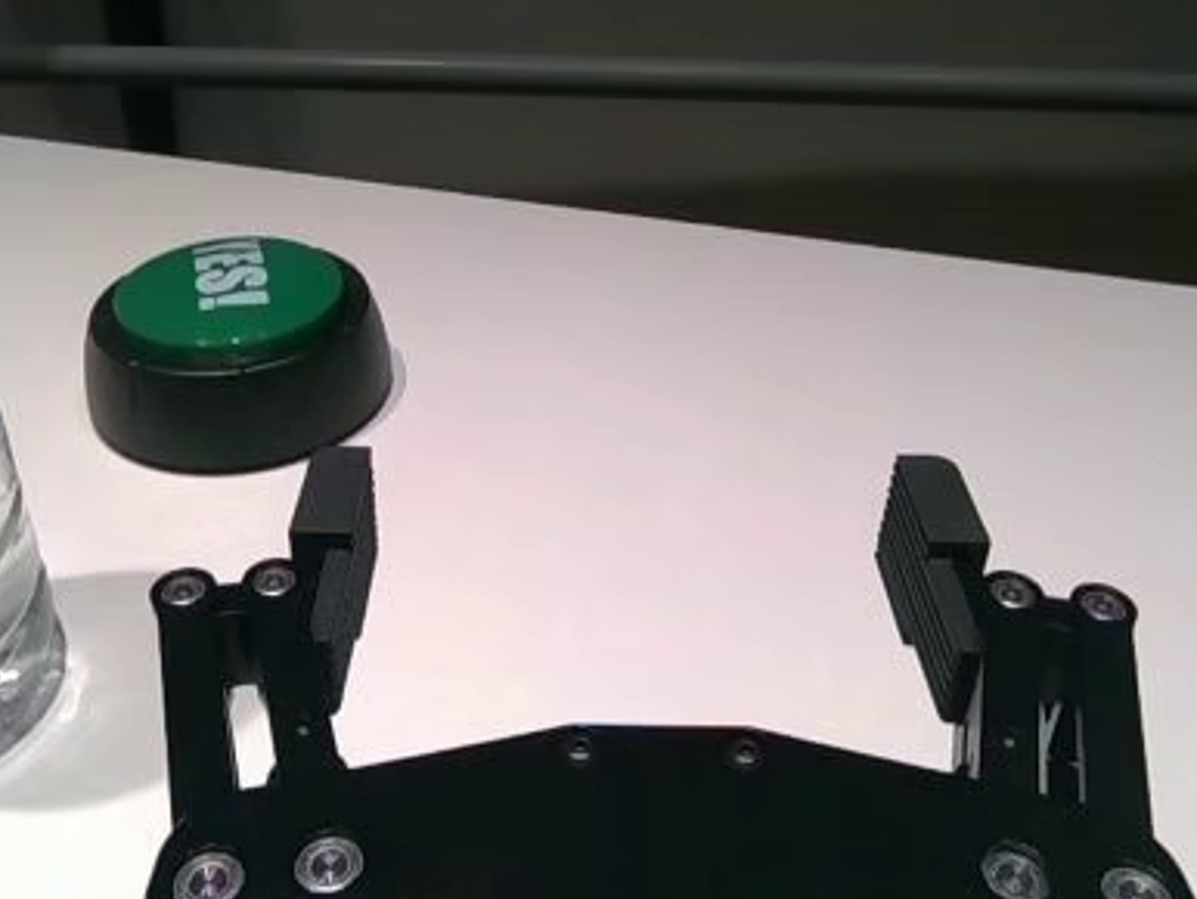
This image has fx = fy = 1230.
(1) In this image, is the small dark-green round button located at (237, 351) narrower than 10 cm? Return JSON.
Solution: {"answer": true}
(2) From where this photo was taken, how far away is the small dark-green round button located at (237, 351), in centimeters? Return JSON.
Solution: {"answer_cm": 32.1}
